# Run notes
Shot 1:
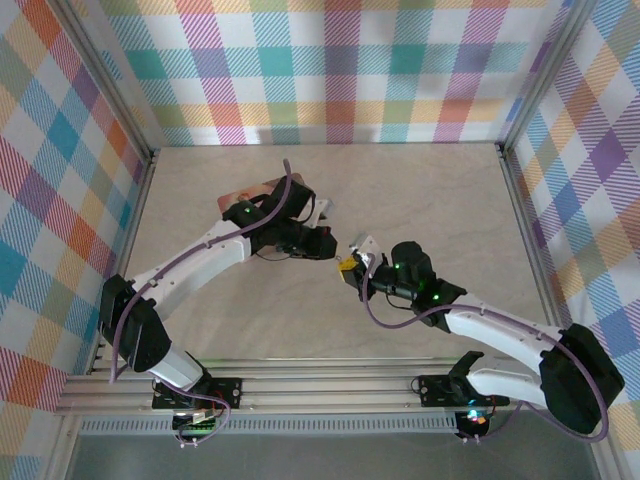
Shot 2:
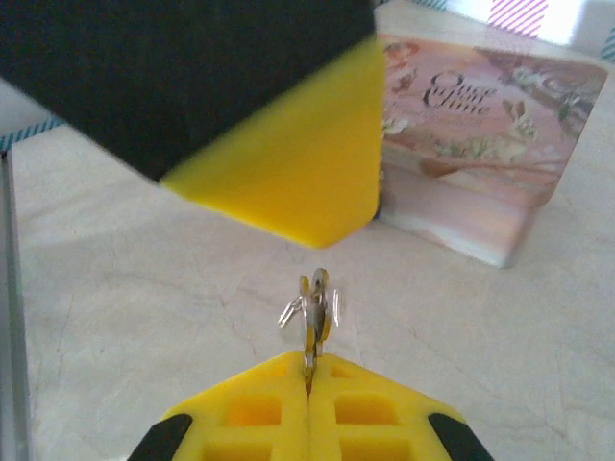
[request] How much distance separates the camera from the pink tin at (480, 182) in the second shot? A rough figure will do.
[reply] 25cm
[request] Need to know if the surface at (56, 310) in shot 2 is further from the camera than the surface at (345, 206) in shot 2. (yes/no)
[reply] Yes
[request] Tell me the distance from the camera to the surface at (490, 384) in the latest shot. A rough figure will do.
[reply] 24cm
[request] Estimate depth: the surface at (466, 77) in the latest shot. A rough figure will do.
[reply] 33cm
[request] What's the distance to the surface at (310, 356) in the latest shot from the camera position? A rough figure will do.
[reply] 9cm
